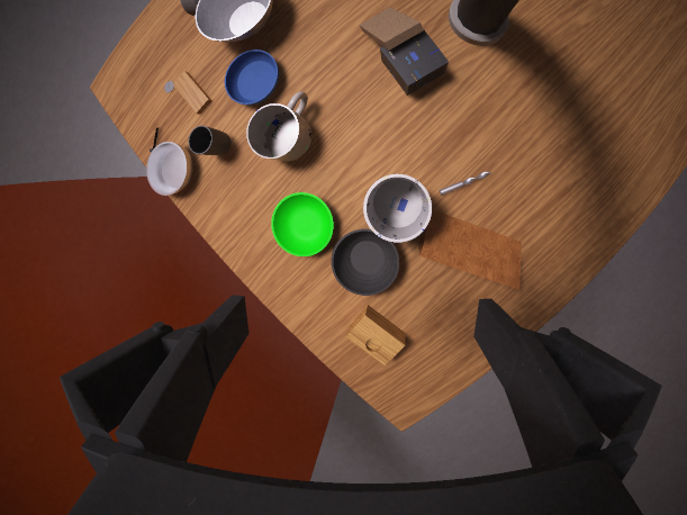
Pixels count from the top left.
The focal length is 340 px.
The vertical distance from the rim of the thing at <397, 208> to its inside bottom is 9.4 centimetres.
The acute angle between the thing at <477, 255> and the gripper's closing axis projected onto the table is 17 degrees.
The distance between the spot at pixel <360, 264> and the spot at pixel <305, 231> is 9.5 centimetres.
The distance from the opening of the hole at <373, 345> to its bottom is 1.0 centimetres.
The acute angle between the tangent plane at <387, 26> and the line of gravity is 48 degrees.
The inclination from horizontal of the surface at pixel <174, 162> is 0 degrees.
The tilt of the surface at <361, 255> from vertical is 90 degrees.
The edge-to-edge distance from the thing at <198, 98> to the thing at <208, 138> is 4.8 centimetres.
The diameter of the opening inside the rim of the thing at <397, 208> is 7.1 centimetres.
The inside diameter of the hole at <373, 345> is 2.3 centimetres.
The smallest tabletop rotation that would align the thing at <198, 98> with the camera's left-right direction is 48 degrees.
